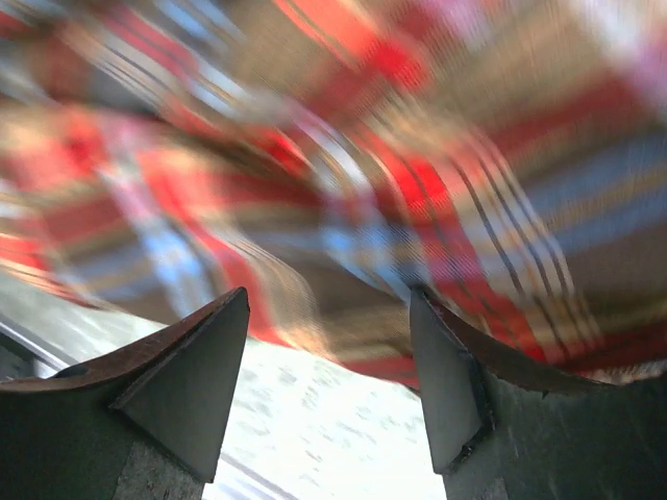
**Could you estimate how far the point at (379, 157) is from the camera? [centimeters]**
16.2 cm

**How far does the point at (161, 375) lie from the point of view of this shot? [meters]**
0.079 m

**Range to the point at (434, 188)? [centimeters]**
15.9 cm

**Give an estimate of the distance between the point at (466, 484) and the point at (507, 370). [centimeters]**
2.7 cm

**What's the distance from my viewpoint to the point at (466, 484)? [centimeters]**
8.2 cm

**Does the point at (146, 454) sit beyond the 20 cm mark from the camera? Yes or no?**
no

